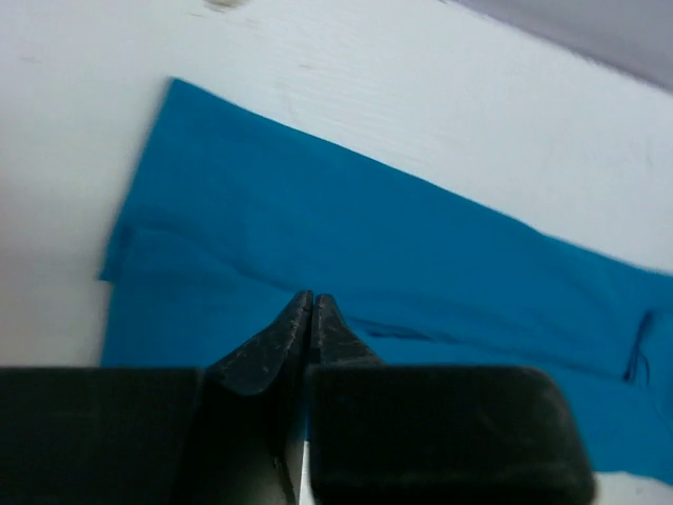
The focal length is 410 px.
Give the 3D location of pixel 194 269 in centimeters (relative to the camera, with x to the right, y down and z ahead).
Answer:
(-8.4, 0.8, 25.6)

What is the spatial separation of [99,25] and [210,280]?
6.51 inches

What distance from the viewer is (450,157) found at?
1.016 feet

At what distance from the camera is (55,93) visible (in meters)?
0.236

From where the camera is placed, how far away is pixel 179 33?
0.256 metres

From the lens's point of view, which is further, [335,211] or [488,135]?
[488,135]

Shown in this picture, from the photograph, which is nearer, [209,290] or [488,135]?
[209,290]

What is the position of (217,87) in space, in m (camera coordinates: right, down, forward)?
(-0.071, -0.108, 0.262)

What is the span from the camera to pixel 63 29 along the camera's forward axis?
0.238m

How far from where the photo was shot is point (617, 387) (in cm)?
35.0

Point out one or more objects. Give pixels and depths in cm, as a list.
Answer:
- teal cloth [421, 231]: 30.0 cm

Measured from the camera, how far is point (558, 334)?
33.4 centimetres

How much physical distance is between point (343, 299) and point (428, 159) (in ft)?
0.397

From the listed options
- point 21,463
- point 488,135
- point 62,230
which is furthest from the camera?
point 488,135

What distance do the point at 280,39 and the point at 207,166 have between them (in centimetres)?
10.0

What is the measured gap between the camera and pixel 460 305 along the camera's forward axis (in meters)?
0.309

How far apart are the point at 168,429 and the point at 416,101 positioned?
1.012ft

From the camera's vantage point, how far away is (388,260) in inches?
11.56
